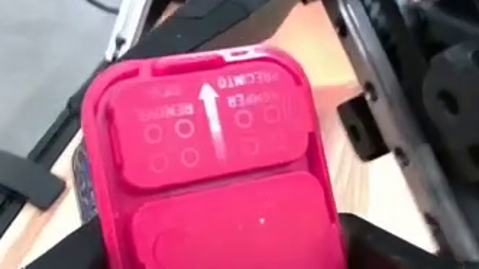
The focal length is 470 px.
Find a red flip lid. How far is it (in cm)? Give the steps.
Location: (214, 249)
Edges: (104, 246), (333, 202)
Size in the image = sqrt((333 - 104)^2 + (246 - 202)^2) = 233 px
Actual size ≈ 4.5 cm
Distance from the camera = focal length * actual size / size in the image = 470 * 4.5 / 233 = 9.1 cm
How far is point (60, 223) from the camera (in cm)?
31.7
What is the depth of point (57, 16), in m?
1.59
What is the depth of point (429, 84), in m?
0.12
